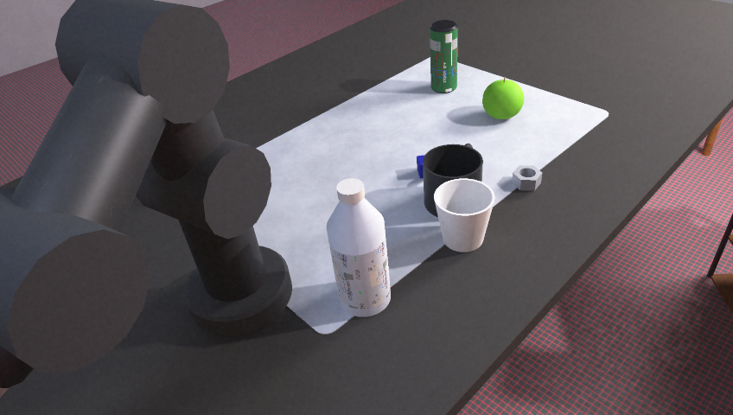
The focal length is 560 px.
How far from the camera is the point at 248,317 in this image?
0.675 m

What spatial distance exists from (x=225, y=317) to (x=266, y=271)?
0.083m

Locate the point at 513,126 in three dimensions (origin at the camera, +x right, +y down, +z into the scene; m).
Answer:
(0.267, -0.146, 1.009)

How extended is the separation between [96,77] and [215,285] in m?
0.302

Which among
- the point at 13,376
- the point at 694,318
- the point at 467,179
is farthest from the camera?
the point at 694,318

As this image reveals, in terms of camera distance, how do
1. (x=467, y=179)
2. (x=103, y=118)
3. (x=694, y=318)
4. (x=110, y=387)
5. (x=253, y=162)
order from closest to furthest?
(x=103, y=118), (x=253, y=162), (x=110, y=387), (x=467, y=179), (x=694, y=318)

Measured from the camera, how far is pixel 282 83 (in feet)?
4.053

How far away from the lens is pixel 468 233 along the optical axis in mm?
741

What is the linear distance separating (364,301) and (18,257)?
15.85 inches

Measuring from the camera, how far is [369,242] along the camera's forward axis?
2.049 feet

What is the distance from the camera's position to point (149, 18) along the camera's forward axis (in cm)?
45.4

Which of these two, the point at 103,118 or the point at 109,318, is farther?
the point at 103,118

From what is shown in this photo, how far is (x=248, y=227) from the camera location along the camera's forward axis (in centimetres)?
62.6

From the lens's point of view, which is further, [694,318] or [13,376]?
[694,318]

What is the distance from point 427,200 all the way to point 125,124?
485 mm

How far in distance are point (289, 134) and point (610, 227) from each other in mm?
586

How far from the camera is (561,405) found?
1.322 meters

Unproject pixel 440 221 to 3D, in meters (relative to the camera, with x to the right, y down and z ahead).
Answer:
(0.100, 0.019, 0.758)

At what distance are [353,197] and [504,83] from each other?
1.692 feet

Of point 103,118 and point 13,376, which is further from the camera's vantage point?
point 103,118

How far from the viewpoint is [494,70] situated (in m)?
1.192

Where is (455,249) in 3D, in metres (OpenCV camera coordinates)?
(0.124, 0.058, 0.772)

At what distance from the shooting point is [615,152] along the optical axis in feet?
3.028
